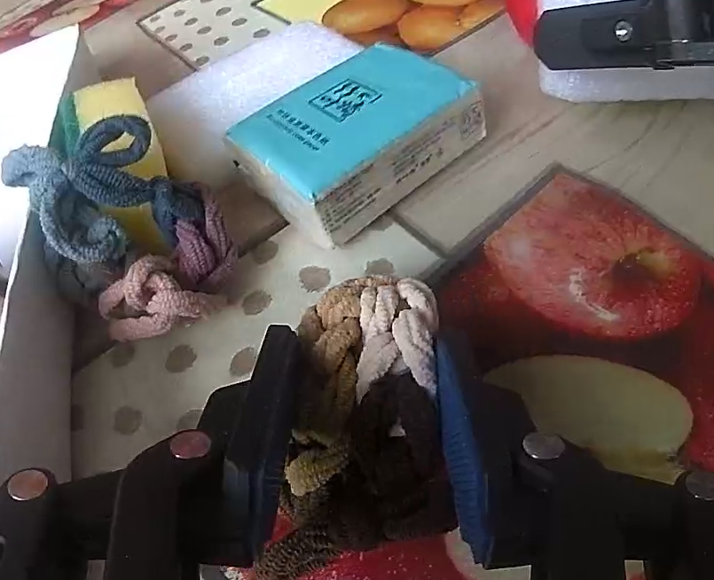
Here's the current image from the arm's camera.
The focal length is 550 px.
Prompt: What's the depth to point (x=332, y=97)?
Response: 16.6 centimetres.

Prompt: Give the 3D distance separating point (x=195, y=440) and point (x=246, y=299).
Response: 8.0 centimetres.

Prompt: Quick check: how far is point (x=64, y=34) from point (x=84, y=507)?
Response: 22.3 centimetres.

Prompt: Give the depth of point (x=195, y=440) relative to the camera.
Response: 8.3 centimetres.

